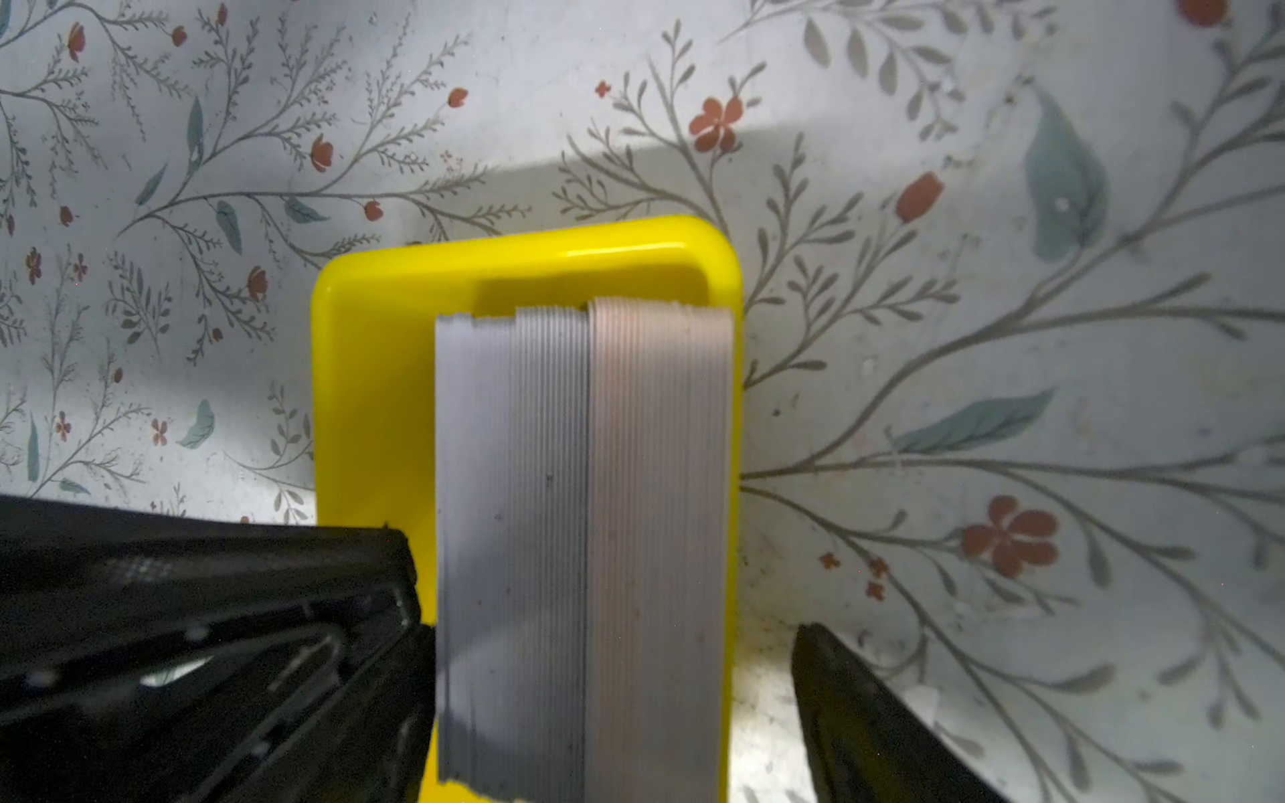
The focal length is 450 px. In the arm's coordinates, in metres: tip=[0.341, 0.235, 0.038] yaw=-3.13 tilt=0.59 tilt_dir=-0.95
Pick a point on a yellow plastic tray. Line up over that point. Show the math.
Yellow plastic tray: pixel (381, 296)
Spot straight below the gripper: (615, 649)
Offset right in the picture ≈ -0.052 m
Offset up in the picture ≈ 0.071 m
Picture right, in the arm's axes = (cos(yaw), sin(yaw)) = (cos(-3.13), sin(-3.13)) = (-1.000, -0.012)
Picture up, in the arm's axes = (-sin(yaw), cos(yaw)) = (0.012, -1.000)
Move = offset right × picture right + offset up × picture up = -0.052 × (-1.000, -0.012) + 0.071 × (0.012, -1.000) = (0.053, -0.070) m
New position = tip + move = (0.341, 0.235) + (0.053, -0.070) = (0.394, 0.165) m
Length of the move = √(0.053² + (-0.070)²) = 0.088 m
Already lined up (within 0.02 m)? 0.088 ≥ 0.02, so no
